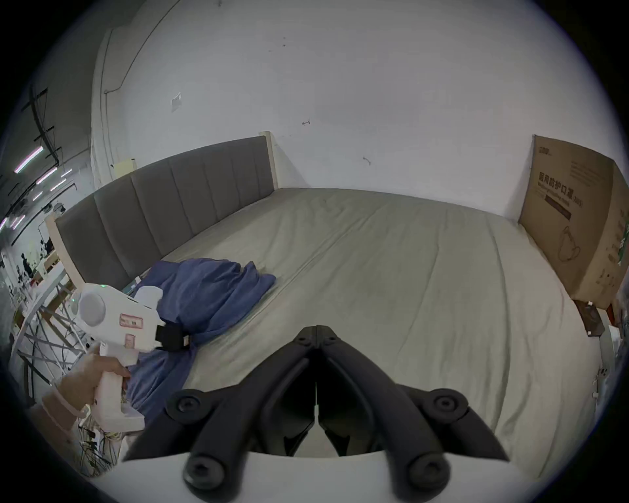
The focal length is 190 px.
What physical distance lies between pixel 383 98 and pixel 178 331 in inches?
43.71

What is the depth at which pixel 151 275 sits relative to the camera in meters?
0.443

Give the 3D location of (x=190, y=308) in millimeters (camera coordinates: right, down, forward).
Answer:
(-247, 114, 307)

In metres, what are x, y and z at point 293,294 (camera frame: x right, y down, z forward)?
(-0.044, 0.089, 0.378)

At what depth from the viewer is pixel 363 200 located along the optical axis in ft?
2.637

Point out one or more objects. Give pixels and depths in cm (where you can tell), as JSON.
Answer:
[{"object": "shirt", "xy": [208, 292], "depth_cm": 35.4}, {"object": "cardboard box", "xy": [575, 217]}]

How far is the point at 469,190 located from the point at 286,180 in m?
1.071

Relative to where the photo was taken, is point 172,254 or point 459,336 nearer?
point 459,336

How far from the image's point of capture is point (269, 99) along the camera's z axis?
2.773 feet

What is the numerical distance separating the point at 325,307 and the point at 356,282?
0.298 feet

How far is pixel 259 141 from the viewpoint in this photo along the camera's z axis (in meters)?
0.916

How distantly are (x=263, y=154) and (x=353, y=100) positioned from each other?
583mm

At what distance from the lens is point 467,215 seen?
2.064 ft

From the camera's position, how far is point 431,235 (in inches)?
20.51

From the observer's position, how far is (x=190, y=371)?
0.233 metres

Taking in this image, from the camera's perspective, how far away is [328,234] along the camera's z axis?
575 mm

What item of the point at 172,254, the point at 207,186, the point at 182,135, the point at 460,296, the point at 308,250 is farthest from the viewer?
the point at 182,135

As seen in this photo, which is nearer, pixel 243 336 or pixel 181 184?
pixel 243 336
